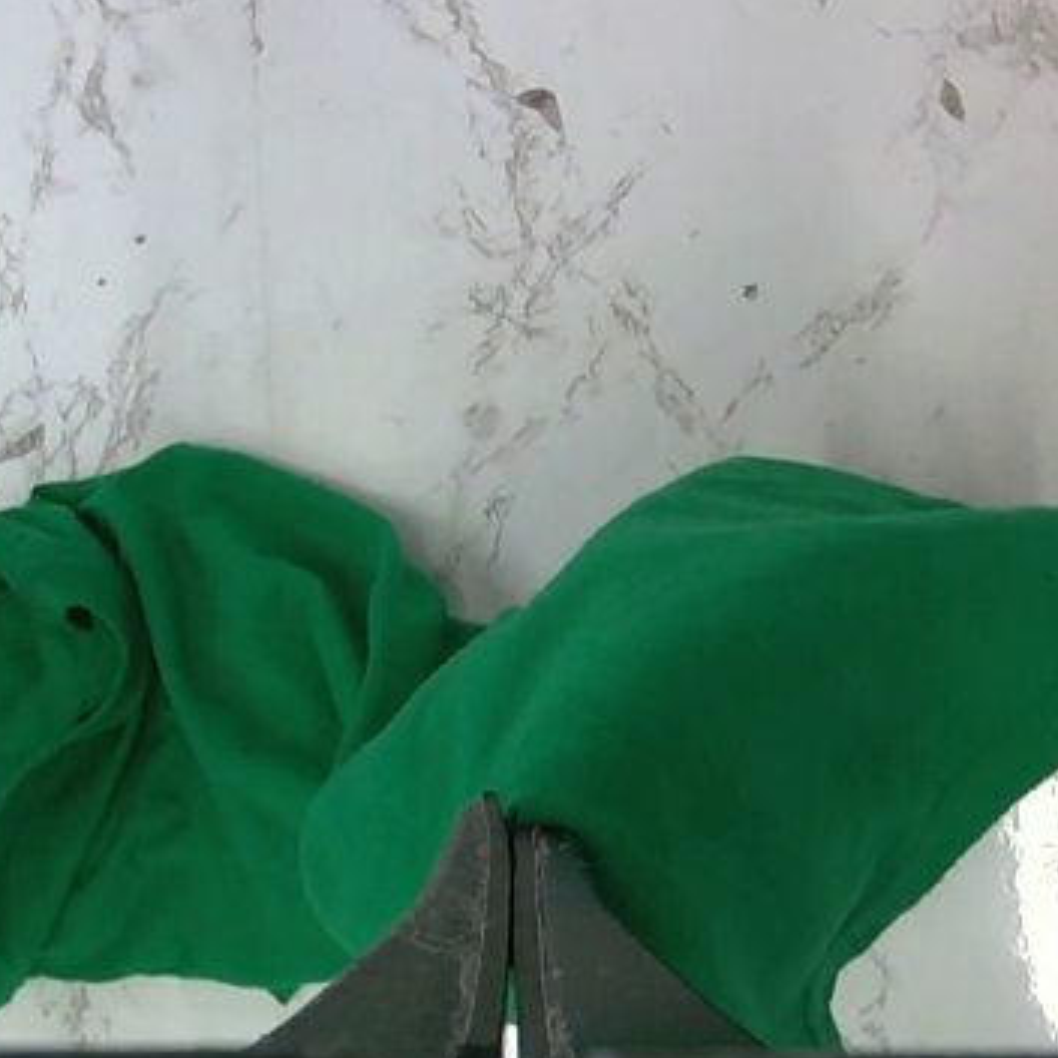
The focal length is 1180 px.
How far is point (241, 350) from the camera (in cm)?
42.9
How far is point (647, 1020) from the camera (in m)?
0.082
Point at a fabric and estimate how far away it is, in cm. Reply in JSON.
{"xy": [169, 638], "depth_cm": 38.3}
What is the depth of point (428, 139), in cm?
40.8
